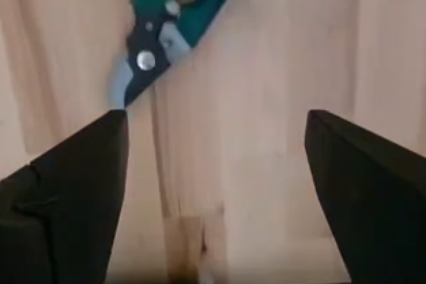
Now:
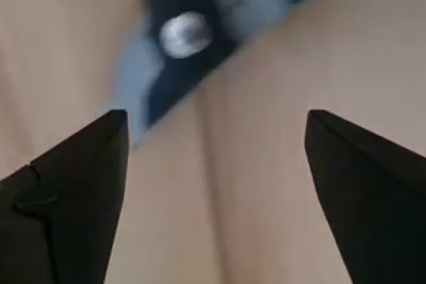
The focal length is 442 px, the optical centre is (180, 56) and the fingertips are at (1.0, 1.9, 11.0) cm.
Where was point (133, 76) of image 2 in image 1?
[121, 79]
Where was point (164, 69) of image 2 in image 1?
[135, 76]
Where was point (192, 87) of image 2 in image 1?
[148, 85]
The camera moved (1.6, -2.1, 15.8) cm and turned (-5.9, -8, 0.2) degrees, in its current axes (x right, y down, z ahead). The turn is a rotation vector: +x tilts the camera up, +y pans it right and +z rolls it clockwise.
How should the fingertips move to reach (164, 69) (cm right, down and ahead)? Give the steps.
Same point in image 1: (135, 76)
Lens distortion: small
Corrected for the turn = (135, 76) rotated by (5.9, 8, -0.2) degrees = (197, 30)
Shift in y = 30 − 69 = -39 px
Pixels from centre = 30 − 56 = -26 px
Depth = (focal length × move down − pixels from centre × move ahead) ÷ shift = (442 × (-2.1) − (-26) × 15.8) ÷ (-39) = (-928.2 − (-410.8)) ÷ (-39) = -517.4 ÷ (-39) = 13.3 cm
Right of the camera = (x − centre x) × depth ÷ focal length = (164 − 180) × 13.3 ÷ 442 = -0.5 cm
Down from the camera = (y − centre y) × depth ÷ focal length = (69 − 56) × 13.3 ÷ 442 = 0.4 cm
From the fingertips = (right, down, depth) − fingertips = (-0.5, 0.4, 13.3) − (1.0, 1.9, 11.0) = (-1.5, -1.5, 2.3) cm
Would the fingertips close on that exact spot? no
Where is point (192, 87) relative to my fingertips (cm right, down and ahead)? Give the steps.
Same point in image 1: (148, 85)
Lens distortion: small
Corrected for the turn = (148, 85) rotated by (5.9, 8, -0.2) degrees = (210, 39)
Shift in y = 39 − 87 = -48 px
Pixels from centre = 39 − 56 = -17 px
Depth = (focal length × move down − pixels from centre × move ahead) ÷ shift = (442 × (-2.1) − (-17) × 15.8) ÷ (-48) = (-928.2 − (-268.6)) ÷ (-48) = -659.6 ÷ (-48) = 13.7 cm
Right of the camera = (x − centre x) × depth ÷ focal length = (192 − 180) × 13.7 ÷ 442 = 0.4 cm
Down from the camera = (y − centre y) × depth ÷ focal length = (87 − 56) × 13.7 ÷ 442 = 1.0 cm
From the fingertips = (right, down, depth) − fingertips = (0.4, 1.0, 13.7) − (1.0, 1.9, 11.0) = (-0.6, -0.9, 2.7) cm
Would the fingertips close on that exact spot? no
